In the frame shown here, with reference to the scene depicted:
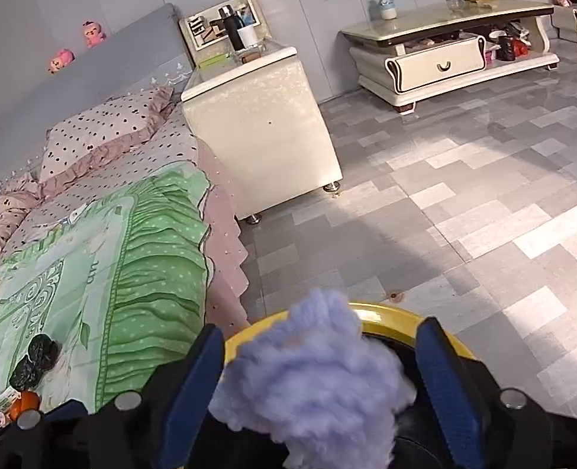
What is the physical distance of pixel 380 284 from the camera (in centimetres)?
101.5

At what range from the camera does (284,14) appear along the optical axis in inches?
79.99

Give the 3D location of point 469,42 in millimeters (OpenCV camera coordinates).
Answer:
(977, -1072, 1626)

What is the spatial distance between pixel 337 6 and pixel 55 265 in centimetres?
220.9

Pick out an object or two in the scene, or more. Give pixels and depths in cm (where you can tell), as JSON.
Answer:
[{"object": "blanket", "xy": [67, 302], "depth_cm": 56.8}, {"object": "fluffy lavender wad", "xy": [319, 402]}]

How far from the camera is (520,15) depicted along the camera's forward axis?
153.2cm

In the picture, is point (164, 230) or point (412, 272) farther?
point (412, 272)

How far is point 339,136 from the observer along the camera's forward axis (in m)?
1.868

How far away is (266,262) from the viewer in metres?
1.280

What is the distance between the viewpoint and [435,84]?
173.8cm

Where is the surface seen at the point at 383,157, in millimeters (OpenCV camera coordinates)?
(415, -340, 1549)

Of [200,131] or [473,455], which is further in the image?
[200,131]

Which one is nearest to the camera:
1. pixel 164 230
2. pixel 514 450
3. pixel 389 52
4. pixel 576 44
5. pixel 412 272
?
pixel 514 450

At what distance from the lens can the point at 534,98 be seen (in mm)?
1529

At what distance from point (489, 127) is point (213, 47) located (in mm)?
1520

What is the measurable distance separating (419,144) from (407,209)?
1.603 feet

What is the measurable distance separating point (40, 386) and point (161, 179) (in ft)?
1.830

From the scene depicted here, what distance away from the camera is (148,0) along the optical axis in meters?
1.829
